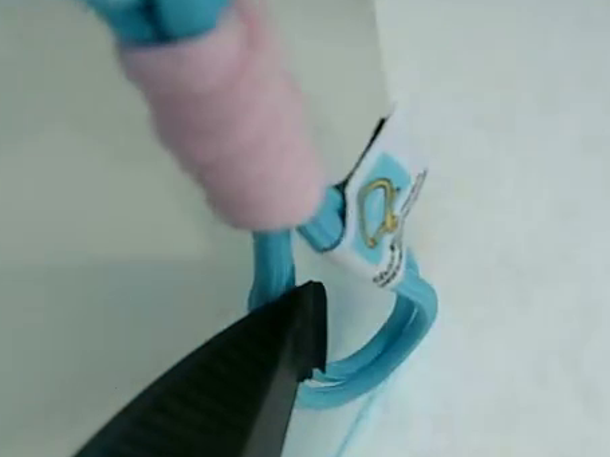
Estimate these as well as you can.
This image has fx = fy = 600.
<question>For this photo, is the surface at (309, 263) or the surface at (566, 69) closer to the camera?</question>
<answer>the surface at (309, 263)</answer>
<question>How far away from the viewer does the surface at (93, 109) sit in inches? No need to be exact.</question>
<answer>11 inches</answer>
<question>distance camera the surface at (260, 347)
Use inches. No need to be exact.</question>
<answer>5 inches</answer>
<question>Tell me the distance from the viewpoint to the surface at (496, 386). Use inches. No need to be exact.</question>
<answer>9 inches</answer>
